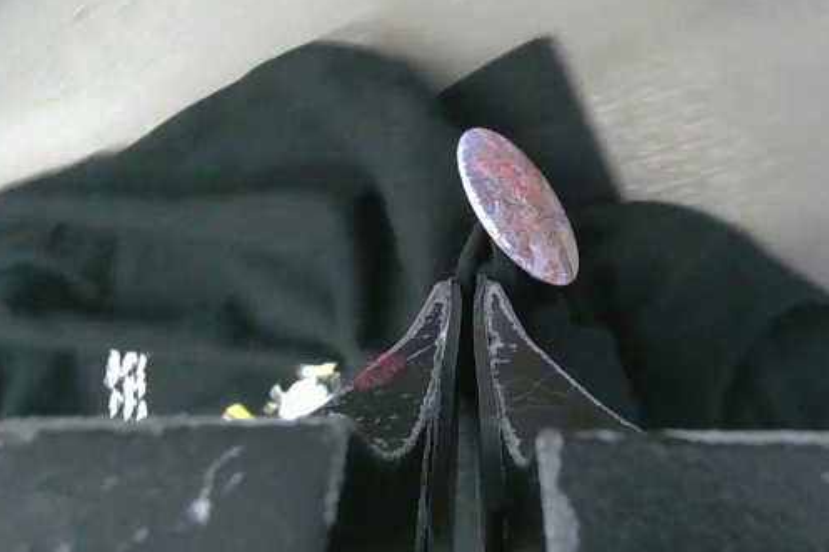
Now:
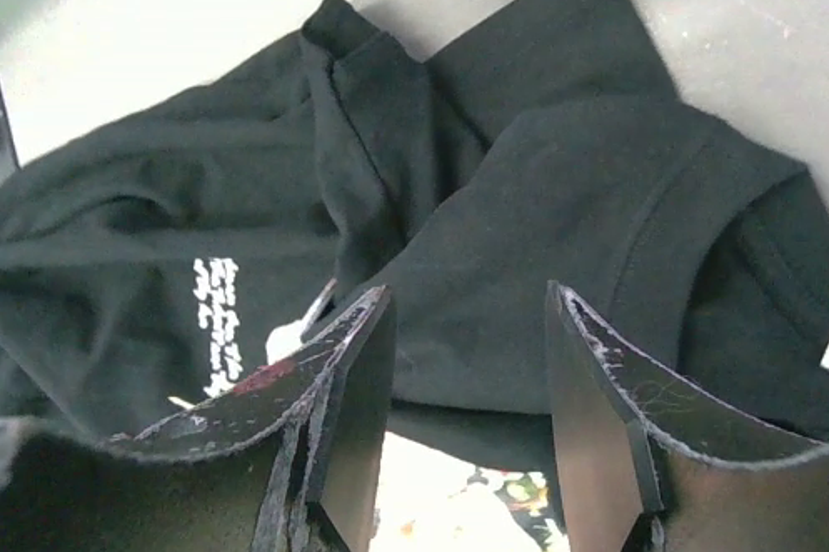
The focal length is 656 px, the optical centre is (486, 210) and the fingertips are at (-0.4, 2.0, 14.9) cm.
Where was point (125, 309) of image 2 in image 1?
[29, 391]
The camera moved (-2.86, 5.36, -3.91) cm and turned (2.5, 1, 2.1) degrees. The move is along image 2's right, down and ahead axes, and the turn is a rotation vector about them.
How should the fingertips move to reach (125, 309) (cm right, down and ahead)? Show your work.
In image 1: (29, 391)
Lens distortion: small
With the camera's turn undone = (29, 391) rotated by (-2.5, -1, -2.1) degrees = (13, 442)
Shift in y = 442 - 309 = 133 px
Pixels from centre = 442 - 210 = 232 px
Depth = (focal length · move down - pixels from centre · move ahead) / shift = (656 · 5.36 - 232 · (-3.91)) / 133 = (3516.16 - (-907.12)) / 133 = 4423.28 / 133 = 33.3 cm
Right of the camera ≈ -18.5 cm
Down from the camera ≈ 5.1 cm
Offset = (right, down, depth) - fingertips = (-18.5, 5.1, 33.3) - (-0.4, 2.0, 14.9) = (-18.1, 3.1, 18.4) cm
Between the fingers? no
